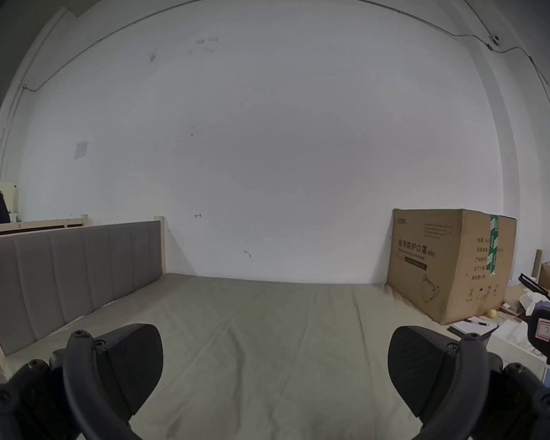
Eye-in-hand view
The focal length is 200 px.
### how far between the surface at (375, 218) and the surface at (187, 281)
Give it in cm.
125.7 centimeters

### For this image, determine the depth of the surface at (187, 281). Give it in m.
1.137 meters

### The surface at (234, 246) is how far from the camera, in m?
1.255 meters

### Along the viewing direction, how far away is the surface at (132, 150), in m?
1.266 meters

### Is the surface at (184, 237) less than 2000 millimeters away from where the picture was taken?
Yes

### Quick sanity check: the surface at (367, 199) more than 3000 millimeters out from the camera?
No

